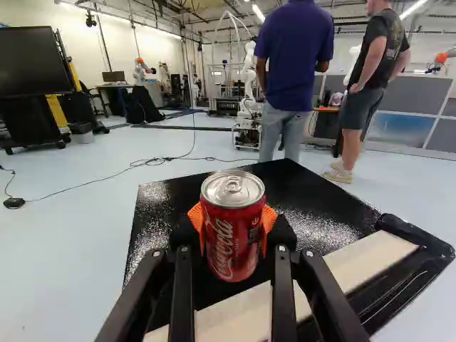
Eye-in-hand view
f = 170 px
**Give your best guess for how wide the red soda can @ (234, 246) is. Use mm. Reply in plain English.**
For the red soda can @ (234, 246), the width is 49 mm.

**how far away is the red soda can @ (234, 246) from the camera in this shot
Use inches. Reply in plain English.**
The red soda can @ (234, 246) sits 6.0 in from the camera.

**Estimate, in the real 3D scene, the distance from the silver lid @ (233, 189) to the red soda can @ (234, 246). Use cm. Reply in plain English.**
The direct distance between the silver lid @ (233, 189) and the red soda can @ (234, 246) works out to 5.1 cm.

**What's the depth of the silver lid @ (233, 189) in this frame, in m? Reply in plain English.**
The distance between the lens and the silver lid @ (233, 189) is 0.144 m.

